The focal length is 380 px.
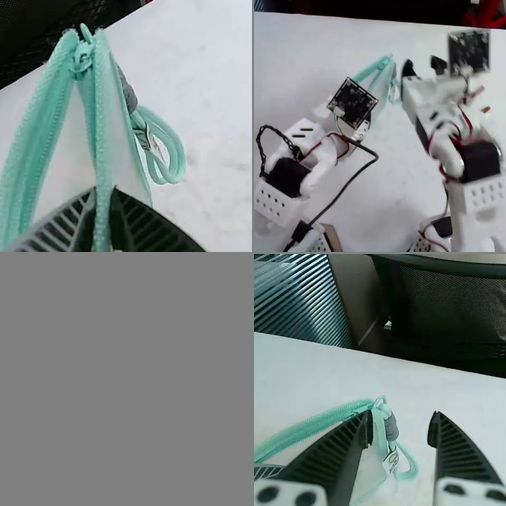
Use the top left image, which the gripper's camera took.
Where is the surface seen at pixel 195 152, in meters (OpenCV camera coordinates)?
(0.051, 0.019, 0.287)

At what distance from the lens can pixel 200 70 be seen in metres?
0.319

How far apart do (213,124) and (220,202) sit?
60 mm

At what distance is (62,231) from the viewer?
0.369 feet

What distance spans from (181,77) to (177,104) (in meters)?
0.026

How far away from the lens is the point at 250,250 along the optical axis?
25.2 centimetres

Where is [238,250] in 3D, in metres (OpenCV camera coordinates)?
(0.072, 0.080, 0.253)

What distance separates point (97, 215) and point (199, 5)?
0.892ft

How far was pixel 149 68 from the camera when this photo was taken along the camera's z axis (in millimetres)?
327

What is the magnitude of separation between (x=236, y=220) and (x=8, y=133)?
18.7cm

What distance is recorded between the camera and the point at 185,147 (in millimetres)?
290

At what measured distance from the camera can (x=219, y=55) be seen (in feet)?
1.059

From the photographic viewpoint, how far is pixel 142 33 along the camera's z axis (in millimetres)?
345

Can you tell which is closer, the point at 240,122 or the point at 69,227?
the point at 69,227

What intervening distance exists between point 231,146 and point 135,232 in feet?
0.607

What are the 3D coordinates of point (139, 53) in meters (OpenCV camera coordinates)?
(0.012, -0.063, 0.335)

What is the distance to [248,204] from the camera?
265 mm

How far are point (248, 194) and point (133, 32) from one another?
17.1cm

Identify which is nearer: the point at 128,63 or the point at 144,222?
the point at 144,222

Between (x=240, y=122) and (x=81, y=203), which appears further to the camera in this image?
(x=240, y=122)

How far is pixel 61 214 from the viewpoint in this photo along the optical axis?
11.9 cm
